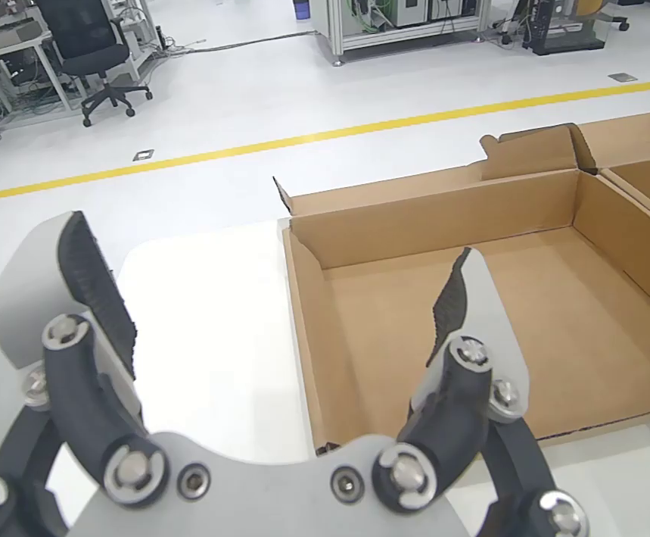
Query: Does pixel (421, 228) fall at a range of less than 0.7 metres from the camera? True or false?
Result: true
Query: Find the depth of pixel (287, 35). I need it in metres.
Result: Somewhere near 3.546 metres.
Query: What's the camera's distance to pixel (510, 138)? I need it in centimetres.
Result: The camera is 52.6 centimetres from pixel (510, 138).
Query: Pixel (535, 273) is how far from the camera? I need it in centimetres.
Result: Depth: 38.8 centimetres.
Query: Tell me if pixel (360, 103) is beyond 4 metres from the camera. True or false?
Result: false
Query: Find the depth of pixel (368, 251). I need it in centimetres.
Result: It's 41.0 centimetres away.
